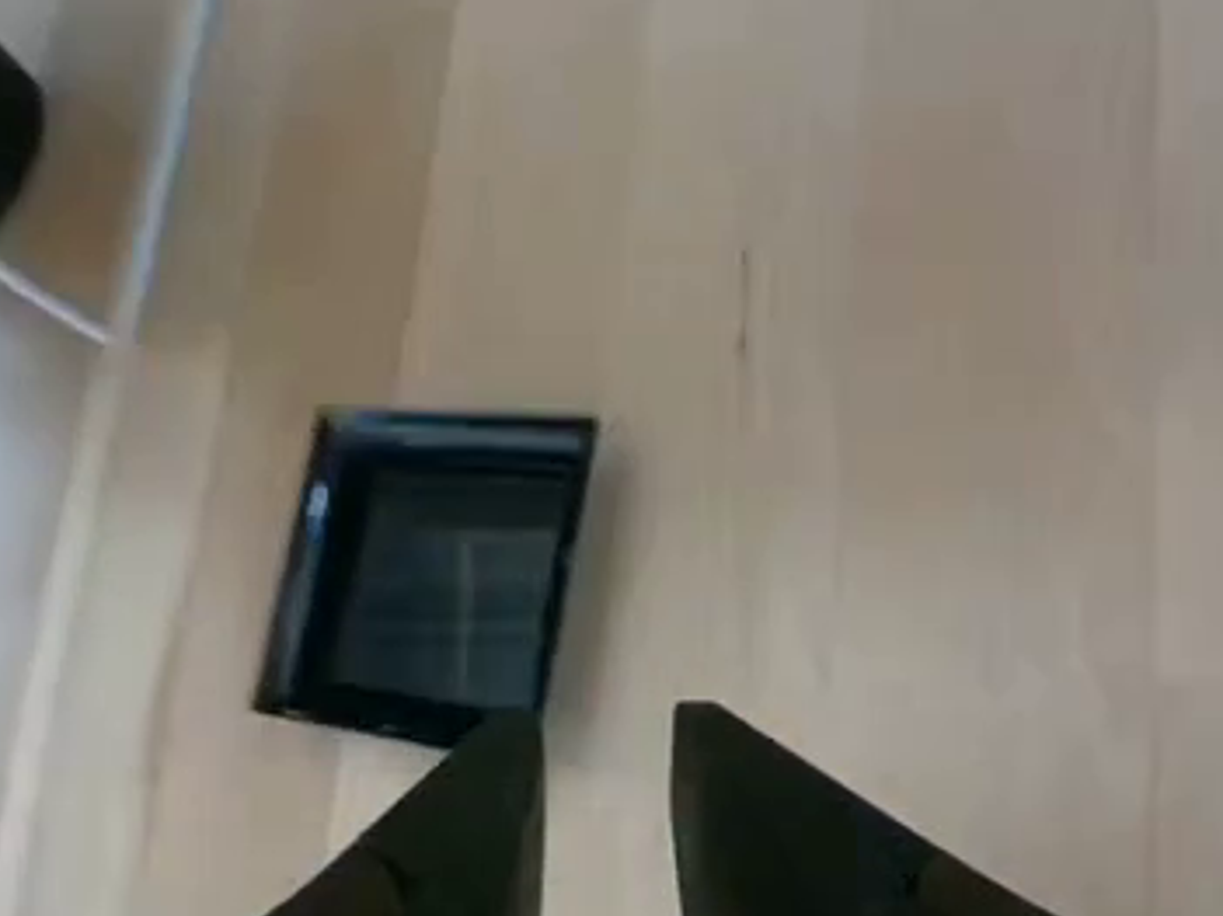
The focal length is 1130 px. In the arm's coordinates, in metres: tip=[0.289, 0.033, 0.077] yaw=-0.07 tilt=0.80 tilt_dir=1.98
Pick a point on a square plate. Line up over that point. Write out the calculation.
Square plate: pixel (437, 572)
Spot straight below the gripper: (773, 848)
Error right in the image ≈ -0.056 m
Error up in the image ≈ 0.052 m
Image right, in the arm's axes = (cos(yaw), sin(yaw)) = (cos(-0.07), sin(-0.07)) = (0.998, -0.070)
Image up, in the arm's axes = (-sin(yaw), cos(yaw)) = (0.070, 0.998)
Move = error right × image right + error up × image up = -0.056 × (0.998, -0.070) + 0.052 × (0.070, 0.998) = (-0.052, 0.056) m
Goal = tip + move = (0.289, 0.033) + (-0.052, 0.056) = (0.237, 0.089) m
Length of the move = √((-0.052)² + 0.056²) = 0.076 m
Lined up already (within 0.02 m)? 0.076 ≥ 0.02, so no
